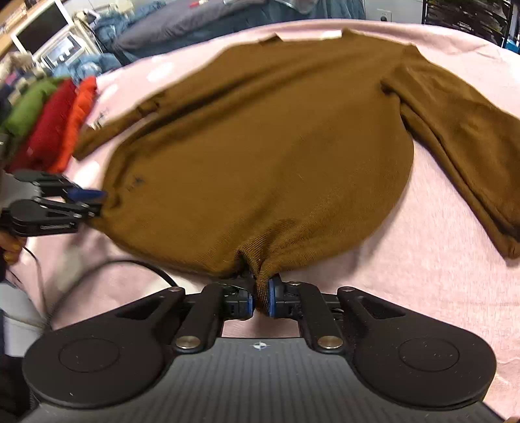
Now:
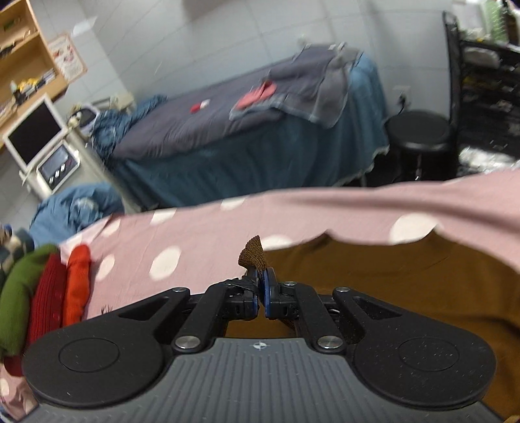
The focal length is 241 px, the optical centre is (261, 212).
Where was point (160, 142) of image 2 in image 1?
[158, 29]
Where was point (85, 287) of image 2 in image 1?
[89, 105]
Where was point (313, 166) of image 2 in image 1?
hidden
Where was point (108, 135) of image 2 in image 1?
[108, 32]
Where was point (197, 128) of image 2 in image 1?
[194, 14]
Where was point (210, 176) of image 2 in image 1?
hidden
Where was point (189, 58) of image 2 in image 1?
out of view
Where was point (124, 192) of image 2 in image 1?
hidden
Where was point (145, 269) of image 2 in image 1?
[143, 81]
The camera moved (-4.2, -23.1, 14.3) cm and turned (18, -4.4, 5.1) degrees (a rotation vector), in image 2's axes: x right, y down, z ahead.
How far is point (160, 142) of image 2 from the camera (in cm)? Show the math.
Match in image 1: (158, 29)
Lens distortion: too large to triangulate
Depth by eye ~ 98.2 cm
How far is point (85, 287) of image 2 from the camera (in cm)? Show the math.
Match in image 1: (89, 105)
Lens distortion: too large to triangulate
Depth by eye ~ 38.1 cm
